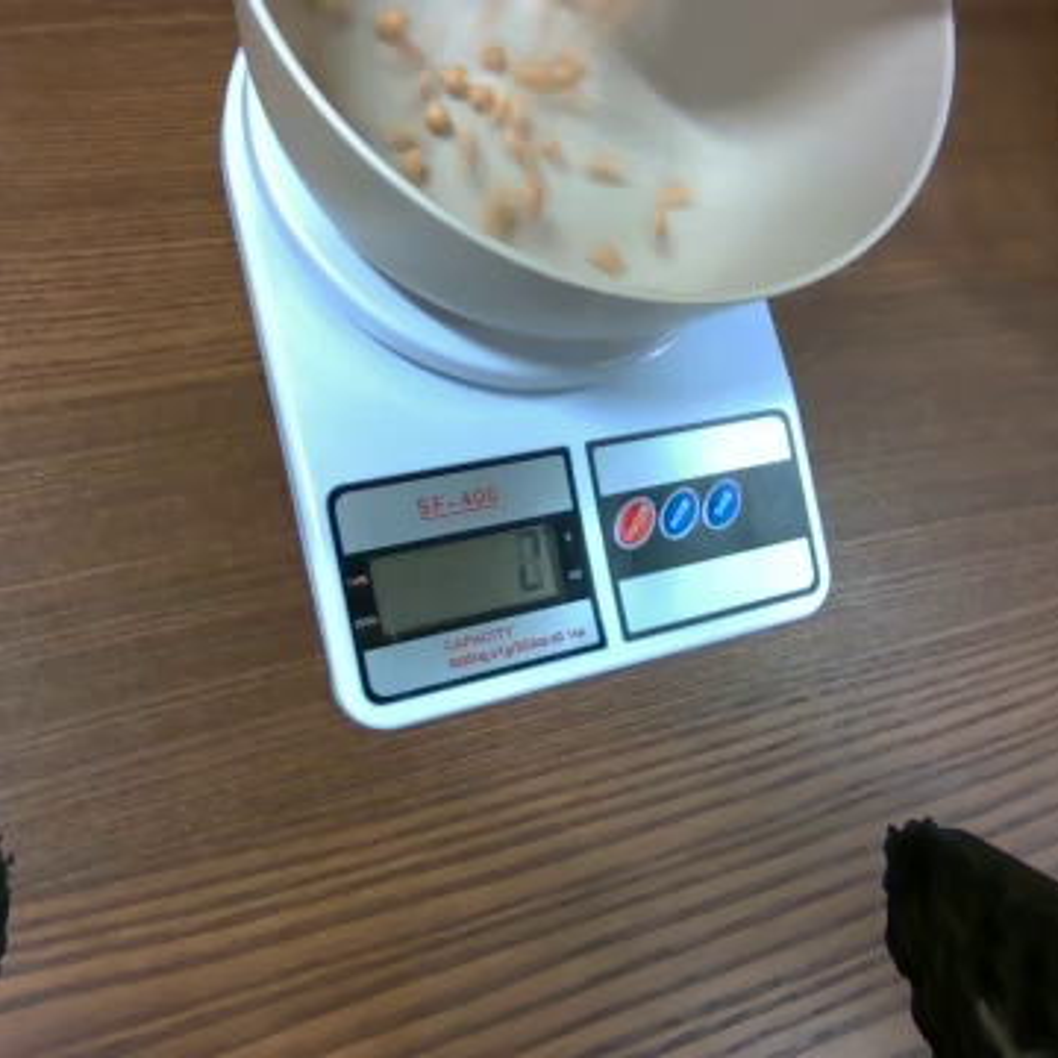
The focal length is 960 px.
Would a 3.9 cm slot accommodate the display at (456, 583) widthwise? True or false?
true
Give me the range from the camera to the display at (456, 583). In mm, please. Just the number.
246
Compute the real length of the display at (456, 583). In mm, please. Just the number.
49
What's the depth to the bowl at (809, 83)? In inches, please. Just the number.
9.8
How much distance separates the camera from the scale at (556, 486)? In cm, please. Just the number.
25.7
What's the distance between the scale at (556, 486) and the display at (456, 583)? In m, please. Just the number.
0.038
